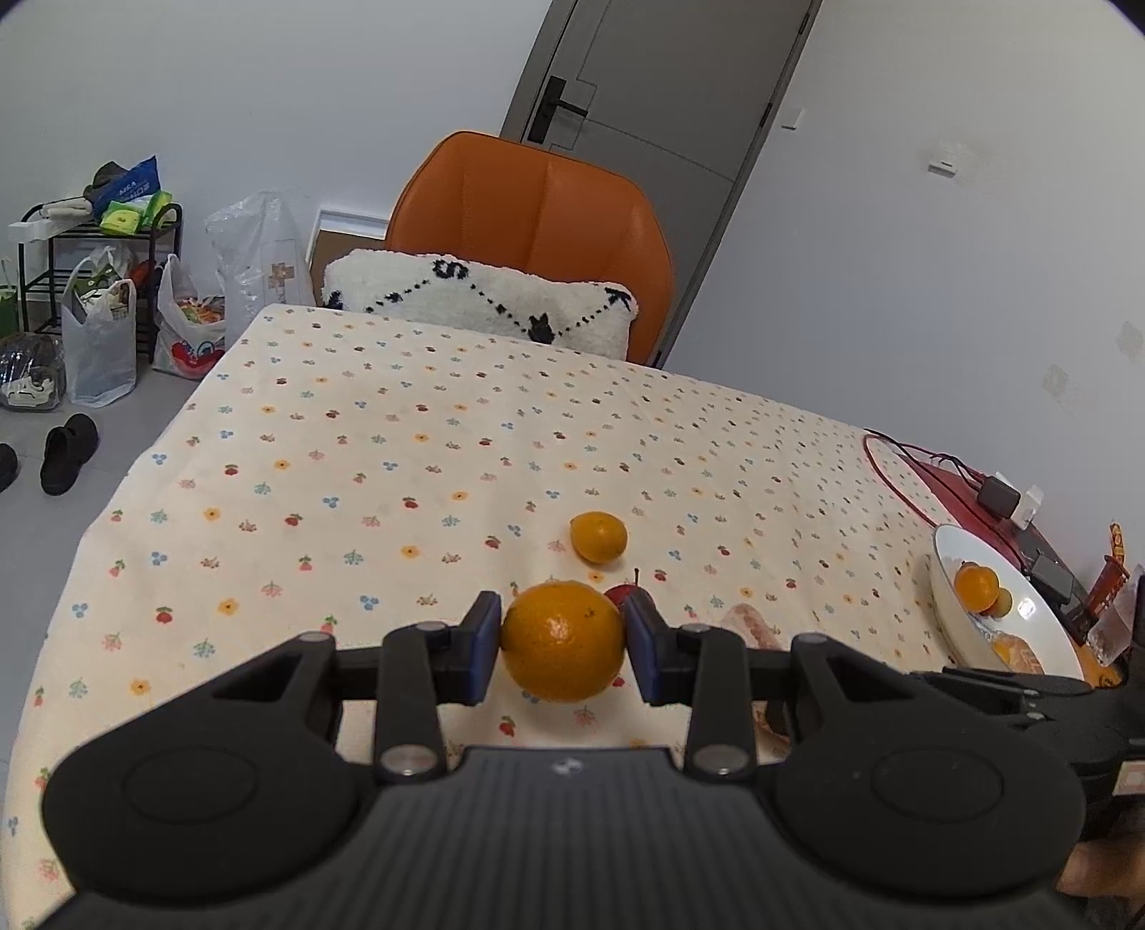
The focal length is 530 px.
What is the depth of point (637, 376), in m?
0.468
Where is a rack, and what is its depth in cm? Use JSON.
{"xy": [152, 275], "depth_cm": 118.0}
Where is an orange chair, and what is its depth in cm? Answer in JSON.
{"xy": [532, 215], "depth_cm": 79.4}
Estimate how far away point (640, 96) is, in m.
1.408
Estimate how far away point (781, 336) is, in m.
1.477
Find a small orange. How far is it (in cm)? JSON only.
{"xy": [598, 536], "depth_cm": 24.3}
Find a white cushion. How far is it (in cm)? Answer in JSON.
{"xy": [480, 296], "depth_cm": 67.9}
